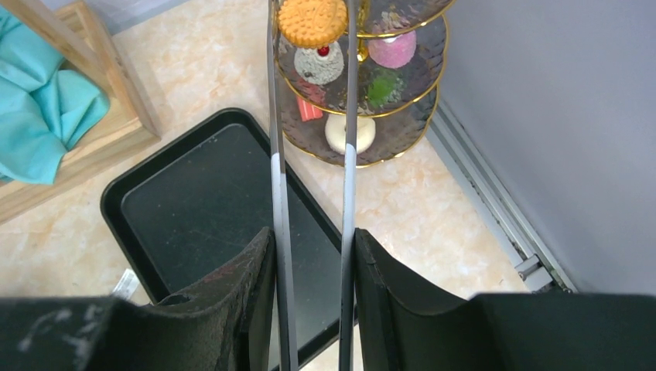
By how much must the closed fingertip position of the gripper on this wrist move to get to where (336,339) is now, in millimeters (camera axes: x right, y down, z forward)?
(15, 166, 259)

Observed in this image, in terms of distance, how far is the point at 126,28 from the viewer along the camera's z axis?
0.54 m

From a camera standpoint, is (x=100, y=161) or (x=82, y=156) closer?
(x=82, y=156)

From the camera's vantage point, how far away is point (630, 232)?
36.0 cm

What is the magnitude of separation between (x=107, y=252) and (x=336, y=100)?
0.37m

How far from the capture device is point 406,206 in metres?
0.47

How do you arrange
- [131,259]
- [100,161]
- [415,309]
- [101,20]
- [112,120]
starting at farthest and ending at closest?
[101,20] → [112,120] → [100,161] → [131,259] → [415,309]

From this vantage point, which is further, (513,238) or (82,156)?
(513,238)

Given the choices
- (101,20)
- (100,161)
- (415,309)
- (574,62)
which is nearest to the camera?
(415,309)

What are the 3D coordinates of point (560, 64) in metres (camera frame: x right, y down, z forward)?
(0.233, -0.123, 0.331)

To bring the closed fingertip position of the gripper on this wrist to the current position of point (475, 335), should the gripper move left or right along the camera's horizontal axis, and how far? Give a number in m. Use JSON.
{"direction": "right", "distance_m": 0.022}

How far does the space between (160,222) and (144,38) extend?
0.30m

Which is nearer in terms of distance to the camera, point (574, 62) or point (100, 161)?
point (574, 62)

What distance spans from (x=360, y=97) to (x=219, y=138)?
0.753ft

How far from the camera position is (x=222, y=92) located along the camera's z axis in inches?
20.04

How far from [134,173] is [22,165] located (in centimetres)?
13.1

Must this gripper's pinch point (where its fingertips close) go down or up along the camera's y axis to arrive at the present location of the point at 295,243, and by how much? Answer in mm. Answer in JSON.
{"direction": "down", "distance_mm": 55}

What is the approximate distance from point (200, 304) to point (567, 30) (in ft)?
1.26

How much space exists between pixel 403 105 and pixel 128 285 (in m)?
0.42

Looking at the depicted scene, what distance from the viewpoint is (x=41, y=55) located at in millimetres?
461

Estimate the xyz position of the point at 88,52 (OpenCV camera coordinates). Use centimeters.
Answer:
(-31.9, -18.0, 43.9)

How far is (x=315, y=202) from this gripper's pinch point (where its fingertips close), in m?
0.29

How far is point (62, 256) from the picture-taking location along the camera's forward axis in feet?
1.48

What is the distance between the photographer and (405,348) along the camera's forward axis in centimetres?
6.1

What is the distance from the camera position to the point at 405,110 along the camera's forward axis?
1.534 feet

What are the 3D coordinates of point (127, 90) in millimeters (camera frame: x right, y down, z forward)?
(-278, -135, 458)

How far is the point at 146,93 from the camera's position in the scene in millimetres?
509
